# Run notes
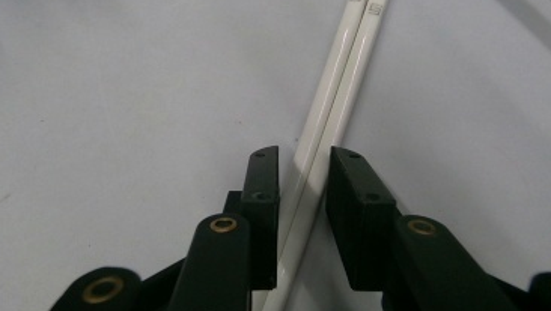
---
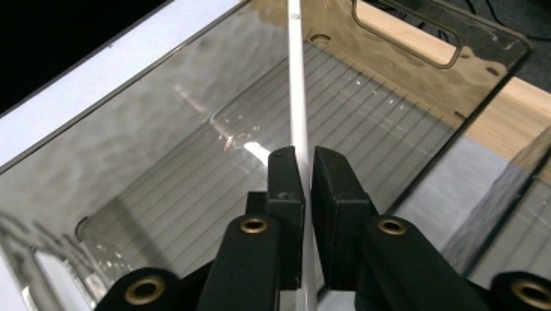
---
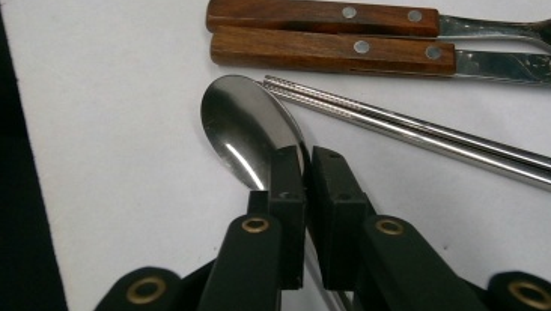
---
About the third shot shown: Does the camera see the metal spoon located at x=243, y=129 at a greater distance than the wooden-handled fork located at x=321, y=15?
no
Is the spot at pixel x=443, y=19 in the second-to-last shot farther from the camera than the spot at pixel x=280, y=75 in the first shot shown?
yes
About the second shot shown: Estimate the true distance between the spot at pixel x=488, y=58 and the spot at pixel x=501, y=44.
1.2 cm
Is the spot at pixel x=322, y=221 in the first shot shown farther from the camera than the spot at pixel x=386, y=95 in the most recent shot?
no
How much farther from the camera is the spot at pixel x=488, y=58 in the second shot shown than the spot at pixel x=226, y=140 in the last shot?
9.4 cm
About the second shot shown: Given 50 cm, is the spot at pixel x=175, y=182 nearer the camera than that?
yes
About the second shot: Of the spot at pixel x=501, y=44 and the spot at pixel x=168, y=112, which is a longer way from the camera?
the spot at pixel x=168, y=112
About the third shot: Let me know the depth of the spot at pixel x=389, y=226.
7.1 cm
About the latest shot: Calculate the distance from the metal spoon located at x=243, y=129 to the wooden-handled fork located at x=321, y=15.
6.7 cm
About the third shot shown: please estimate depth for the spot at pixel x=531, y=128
12.3 cm
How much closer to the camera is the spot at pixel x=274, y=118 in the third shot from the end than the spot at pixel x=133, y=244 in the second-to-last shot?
9.6 cm
